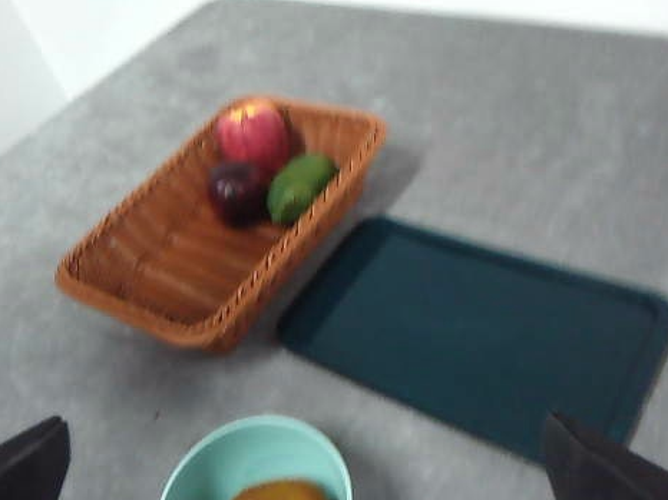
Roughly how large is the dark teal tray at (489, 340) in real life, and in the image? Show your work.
True size: about 26.6 cm
Edges: (301, 294), (646, 391)
Size in pixels = sqrt((646 - 301)^2 + (391 - 294)^2) = 358 px
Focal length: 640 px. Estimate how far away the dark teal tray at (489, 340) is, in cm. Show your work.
Distance = focal length * true size / size in pixels = 640 * 26.6 / 358 = 47.6 cm
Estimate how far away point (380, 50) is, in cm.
80.1
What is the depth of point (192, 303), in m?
0.57
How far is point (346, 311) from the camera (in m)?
0.53
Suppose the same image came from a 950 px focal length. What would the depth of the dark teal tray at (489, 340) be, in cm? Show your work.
Distance = focal length * true size / size in pixels = 950 * 26.6 / 358 = 70.6 cm
